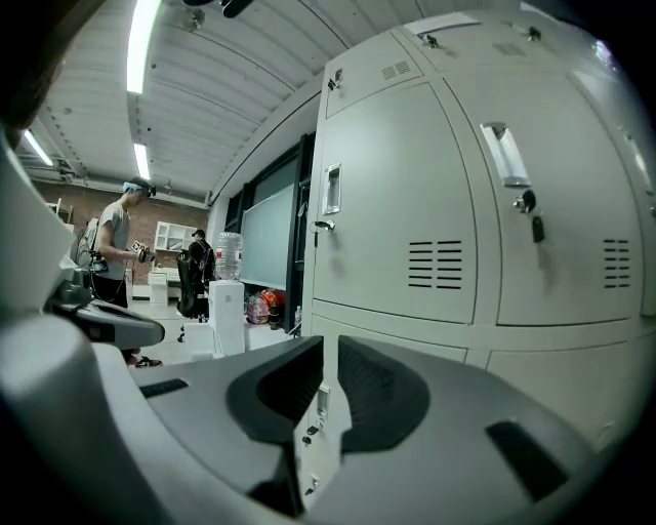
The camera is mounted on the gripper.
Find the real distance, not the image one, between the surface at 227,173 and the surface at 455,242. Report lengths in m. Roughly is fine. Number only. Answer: 3.6
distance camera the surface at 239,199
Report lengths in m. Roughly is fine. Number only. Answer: 3.0
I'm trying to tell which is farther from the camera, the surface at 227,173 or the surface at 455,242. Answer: surface at 227,173
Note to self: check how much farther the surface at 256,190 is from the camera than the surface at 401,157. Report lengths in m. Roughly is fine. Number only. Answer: 2.4
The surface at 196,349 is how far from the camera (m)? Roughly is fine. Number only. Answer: 1.2
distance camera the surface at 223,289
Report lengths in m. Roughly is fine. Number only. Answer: 1.2
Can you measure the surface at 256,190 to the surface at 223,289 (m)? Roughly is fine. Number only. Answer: 2.1
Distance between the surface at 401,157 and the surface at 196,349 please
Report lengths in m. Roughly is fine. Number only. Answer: 2.1
